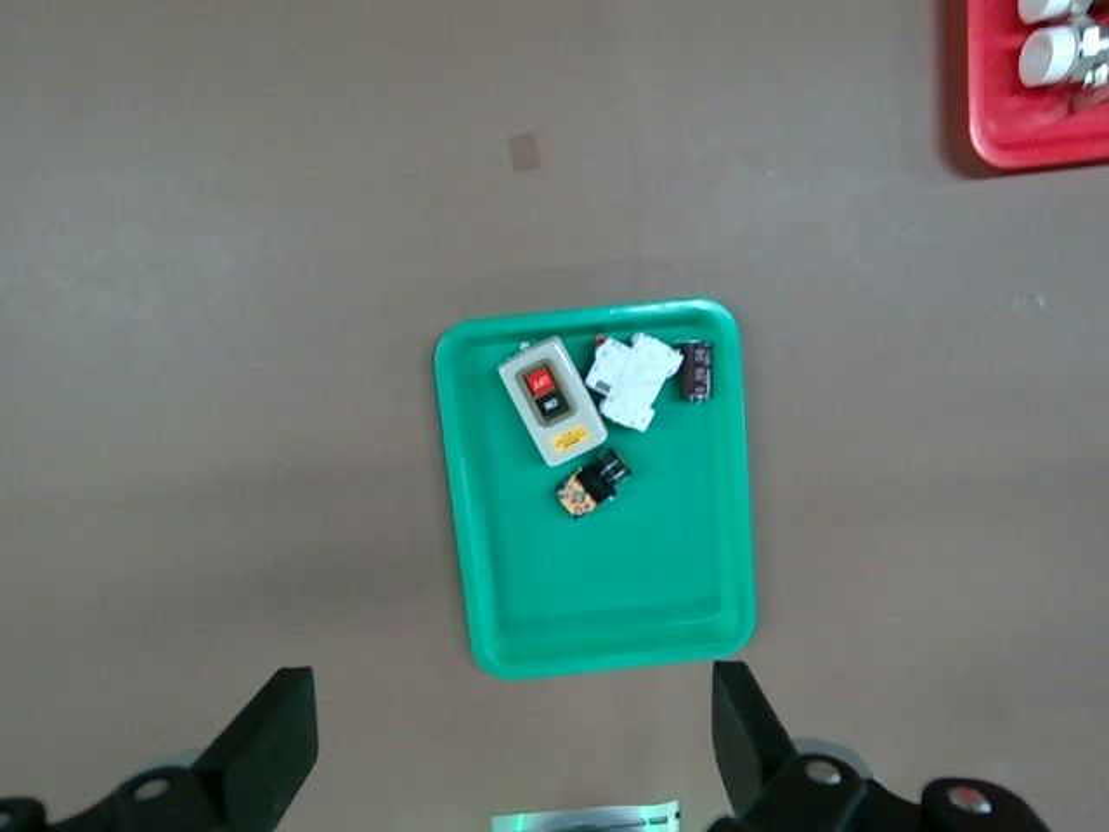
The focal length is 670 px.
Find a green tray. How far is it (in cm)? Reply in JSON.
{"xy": [645, 581], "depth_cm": 63.8}
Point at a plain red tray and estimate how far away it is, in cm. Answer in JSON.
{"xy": [1023, 129], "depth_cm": 58.2}
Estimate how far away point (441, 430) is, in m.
0.612
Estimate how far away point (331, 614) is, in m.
0.638
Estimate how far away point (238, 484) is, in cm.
61.6
